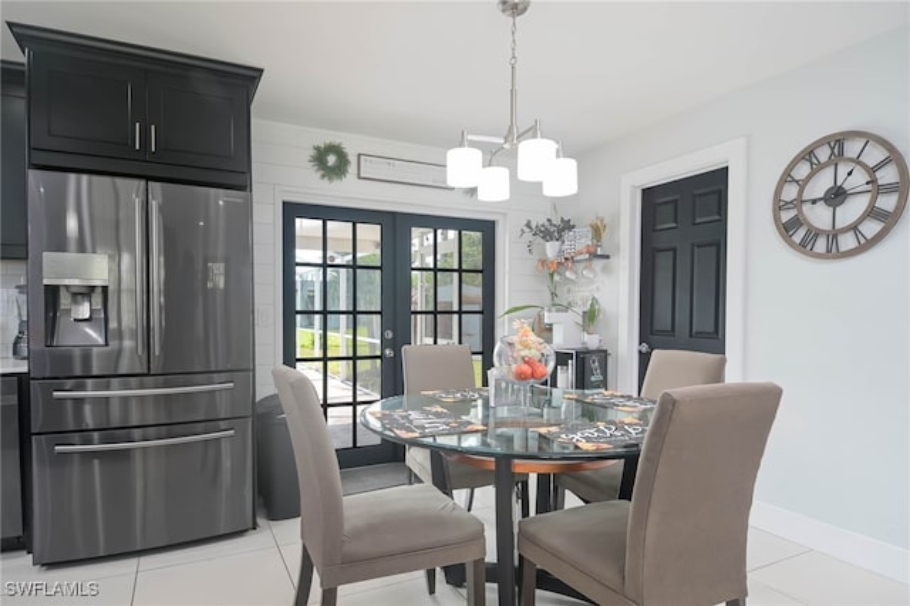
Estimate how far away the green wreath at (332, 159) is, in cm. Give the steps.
Opposite edges: (308, 161), (351, 161)
Physical size ≈ 30.7 cm
Size in the image = 351 - 308 = 43 px
Focal length ≈ 520 px
Depth = focal length * physical size / size in the image = 520 * 30.7 / 43 = 371.3 cm
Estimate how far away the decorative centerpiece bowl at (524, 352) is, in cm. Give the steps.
Opposite edges: (524, 321), (524, 382)
Physical size ≈ 26.0 cm
Size in the image = 382 - 321 = 61 px
Depth = focal length * physical size / size in the image = 520 * 26.0 / 61 = 221.6 cm
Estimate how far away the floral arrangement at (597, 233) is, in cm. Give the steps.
Opposite edges: (596, 216), (601, 245)
Physical size ≈ 23.1 cm
Size in the image = sqrt((601 - 596)^2 + (245 - 216)^2) = 29 px
Depth = focal length * physical size / size in the image = 520 * 23.1 / 29 = 414.2 cm
